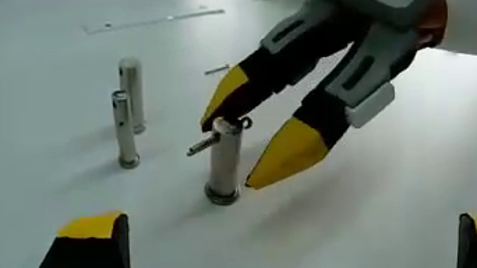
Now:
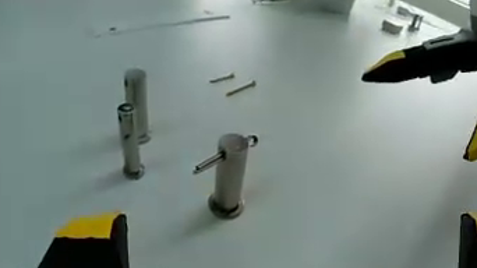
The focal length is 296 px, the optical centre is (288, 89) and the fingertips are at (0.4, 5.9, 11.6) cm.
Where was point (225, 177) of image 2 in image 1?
[220, 163]
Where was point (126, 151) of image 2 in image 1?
[121, 140]
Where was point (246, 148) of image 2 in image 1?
[240, 131]
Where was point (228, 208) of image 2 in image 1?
[224, 194]
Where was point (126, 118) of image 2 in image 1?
[121, 105]
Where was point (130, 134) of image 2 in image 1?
[125, 122]
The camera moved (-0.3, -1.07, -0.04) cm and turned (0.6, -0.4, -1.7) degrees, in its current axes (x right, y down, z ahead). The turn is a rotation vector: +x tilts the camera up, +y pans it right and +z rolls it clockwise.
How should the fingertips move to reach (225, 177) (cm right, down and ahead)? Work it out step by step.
In image 1: (220, 163)
Lens distortion: too large to triangulate
Estimated depth ≈ 18.4 cm
Right of the camera ≈ -4.2 cm
Down from the camera ≈ 5.7 cm
From the fingertips = (right, down, depth) - fingertips = (-4.2, 5.7, 18.4) - (0.4, 5.9, 11.6) = (-4.6, -0.2, 6.8) cm
Would the fingertips close on that exact spot? no
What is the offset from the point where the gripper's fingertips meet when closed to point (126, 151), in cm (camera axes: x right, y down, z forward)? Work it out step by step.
In image 1: (121, 140)
Lens distortion: too large to triangulate
Estimated depth ≈ 19.1 cm
Right of the camera ≈ -12.0 cm
Down from the camera ≈ 4.5 cm
From the fingertips = (right, down, depth) - fingertips = (-12.0, 4.5, 19.1) - (0.4, 5.9, 11.6) = (-12.4, -1.4, 7.5) cm
Would the fingertips close on that exact spot? no
